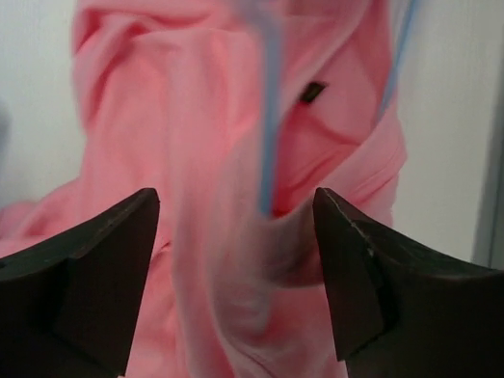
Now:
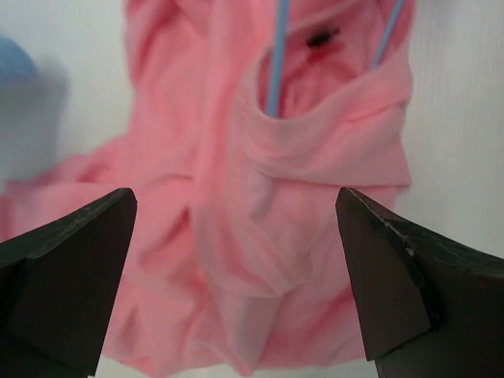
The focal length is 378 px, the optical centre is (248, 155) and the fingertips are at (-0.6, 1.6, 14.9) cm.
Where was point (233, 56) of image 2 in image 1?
[198, 104]
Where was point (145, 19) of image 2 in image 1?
[96, 58]
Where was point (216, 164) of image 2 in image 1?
[191, 213]
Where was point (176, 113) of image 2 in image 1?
[136, 159]
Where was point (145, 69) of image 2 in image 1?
[98, 111]
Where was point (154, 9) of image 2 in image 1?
[107, 47]
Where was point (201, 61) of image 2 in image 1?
[162, 103]
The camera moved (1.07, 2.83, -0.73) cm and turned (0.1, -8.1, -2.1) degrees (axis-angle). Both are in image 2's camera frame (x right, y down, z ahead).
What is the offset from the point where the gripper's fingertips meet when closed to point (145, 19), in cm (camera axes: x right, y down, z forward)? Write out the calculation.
Same point in image 1: (96, 58)
Lens distortion: small
Without the rotation = (96, 58) rotated by (-0.1, 8.1, 2.1) degrees = (159, 59)
Disparity in y = 59 - 19 = 40 px
Pixels from centre = 59 - 155 = -96 px
Depth = (focal length * move down - pixels from centre * move ahead) / disparity = (378 * 2.83 - (-96) * (-0.73)) / 40 = (1069.74 - 70.08) / 40 = 999.66 / 40 = 25.0 cm
Right of the camera = (x - centre x) * depth / focal length = (145 - 248) * 25.0 / 378 = -6.8 cm
Down from the camera = (y - centre y) * depth / focal length = (19 - 155) * 25.0 / 378 = -9.0 cm
From the fingertips = (right, down, depth) - fingertips = (-6.8, -9.0, 25.0) - (-0.6, 1.6, 14.9) = (-6.2, -10.6, 10.1) cm
Would the fingertips close on that exact spot? no
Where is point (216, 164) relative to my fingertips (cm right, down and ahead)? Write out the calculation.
Same point in image 1: (191, 213)
Lens distortion: small
Without the rotation = (191, 213) rotated by (-0.1, 8.1, 2.1) degrees = (243, 212)
Disparity in y = 212 - 164 = 48 px
Pixels from centre = 212 - 155 = 57 px
Depth = (focal length * move down - pixels from centre * move ahead) / disparity = (378 * 2.83 - 57 * (-0.73)) / 48 = (1069.74 - (-41.61)) / 48 = 1111.35 / 48 = 23.2 cm
Right of the camera = (x - centre x) * depth / focal length = (216 - 248) * 23.2 / 378 = -2.0 cm
Down from the camera = (y - centre y) * depth / focal length = (164 - 155) * 23.2 / 378 = 0.6 cm
From the fingertips = (right, down, depth) - fingertips = (-2.0, 0.6, 23.2) - (-0.6, 1.6, 14.9) = (-1.4, -1.0, 8.3) cm
Would the fingertips close on that exact spot? no
